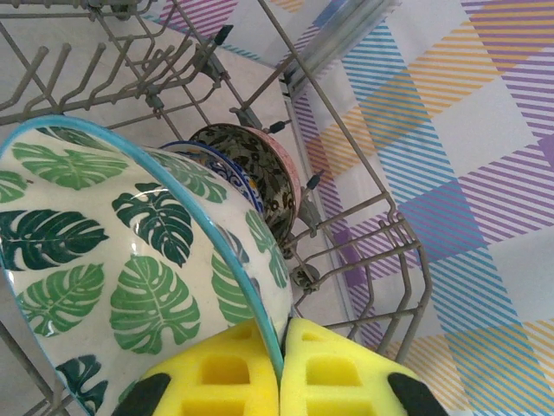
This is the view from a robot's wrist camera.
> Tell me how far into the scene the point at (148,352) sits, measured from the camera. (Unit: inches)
It's roughly 5.7 in from the lens.
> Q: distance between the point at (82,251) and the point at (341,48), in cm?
About 53.0 cm.
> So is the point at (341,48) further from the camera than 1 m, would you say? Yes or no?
No
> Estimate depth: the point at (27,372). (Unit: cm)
Approximately 20.7 cm.
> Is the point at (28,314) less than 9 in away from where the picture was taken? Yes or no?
Yes
